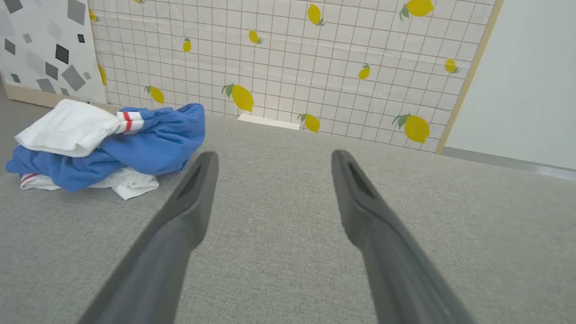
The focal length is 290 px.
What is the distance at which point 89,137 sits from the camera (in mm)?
250

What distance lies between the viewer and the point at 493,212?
0.346 m

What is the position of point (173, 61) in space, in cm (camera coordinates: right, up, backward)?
(-40.1, 35.5, -94.8)

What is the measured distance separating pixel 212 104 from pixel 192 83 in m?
0.104

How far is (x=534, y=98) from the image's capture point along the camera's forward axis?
39.07 inches

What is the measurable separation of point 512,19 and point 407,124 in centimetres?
44.5

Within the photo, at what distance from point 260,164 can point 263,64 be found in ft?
2.077

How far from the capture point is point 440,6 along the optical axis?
2.491ft

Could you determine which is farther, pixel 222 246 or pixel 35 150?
pixel 35 150

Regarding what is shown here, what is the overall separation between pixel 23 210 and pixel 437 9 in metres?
0.956

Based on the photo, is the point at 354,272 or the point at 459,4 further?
the point at 459,4

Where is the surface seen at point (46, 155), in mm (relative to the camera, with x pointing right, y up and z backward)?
(-252, 6, -273)

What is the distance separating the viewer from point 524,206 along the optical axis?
1.199ft

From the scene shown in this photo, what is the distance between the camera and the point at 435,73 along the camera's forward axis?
0.849 metres

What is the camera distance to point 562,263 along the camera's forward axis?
11.45 inches

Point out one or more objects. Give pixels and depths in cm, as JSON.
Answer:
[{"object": "garment", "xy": [111, 144], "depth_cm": 26.6}]

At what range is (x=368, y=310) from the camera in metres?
0.227
